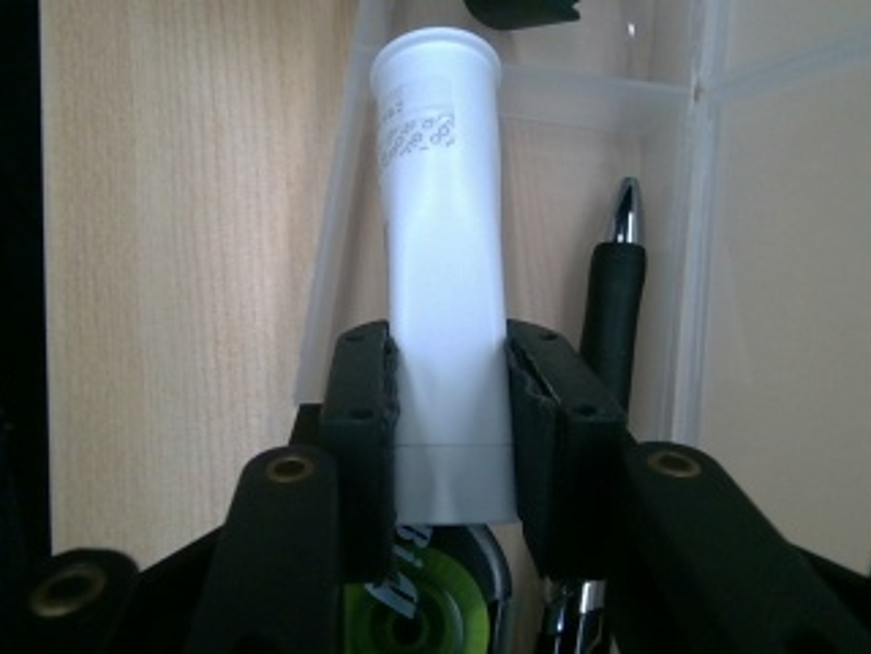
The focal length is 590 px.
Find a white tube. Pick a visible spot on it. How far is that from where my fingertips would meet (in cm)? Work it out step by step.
Where the fingertips would meet: pixel (443, 361), depth ≈ 11.2 cm
White tube: pixel (439, 257), depth ≈ 8.7 cm
Ahead = object depth - fingertip depth = 8.7 - 11.2 = -2.5 cm
Right of the fingertips ≈ -0.2 cm
Down from the fingertips ≈ -1.7 cm
Straight-line distance = sqrt(ahead^2 + right^2 + down^2) = sqrt((-2.5)^2 + (-0.2)^2 + (-1.7)^2) = 3.0 cm
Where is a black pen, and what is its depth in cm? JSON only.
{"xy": [613, 298], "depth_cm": 12.3}
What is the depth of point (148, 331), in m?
0.133
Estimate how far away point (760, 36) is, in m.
0.142
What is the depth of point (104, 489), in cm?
12.9
